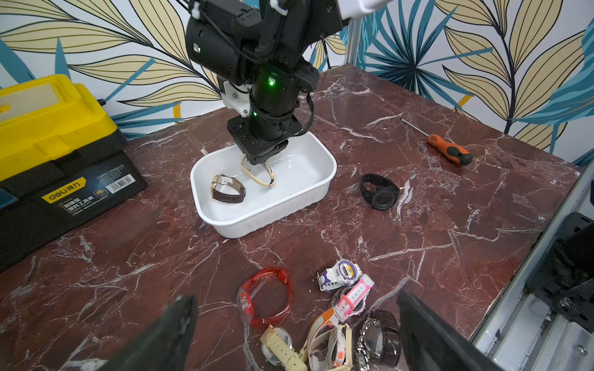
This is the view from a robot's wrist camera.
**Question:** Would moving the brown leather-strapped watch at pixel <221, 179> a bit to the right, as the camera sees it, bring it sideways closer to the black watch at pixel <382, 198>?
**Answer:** yes

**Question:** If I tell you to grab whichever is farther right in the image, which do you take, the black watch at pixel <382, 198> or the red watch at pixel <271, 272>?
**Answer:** the black watch

